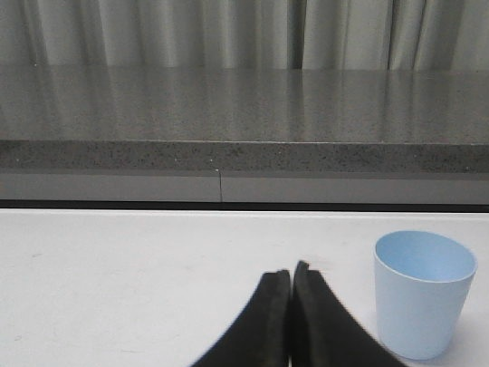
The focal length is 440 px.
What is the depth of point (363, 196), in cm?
59.2
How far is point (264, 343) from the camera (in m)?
0.082
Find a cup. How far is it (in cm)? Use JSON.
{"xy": [422, 291], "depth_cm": 31.7}
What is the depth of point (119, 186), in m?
0.582
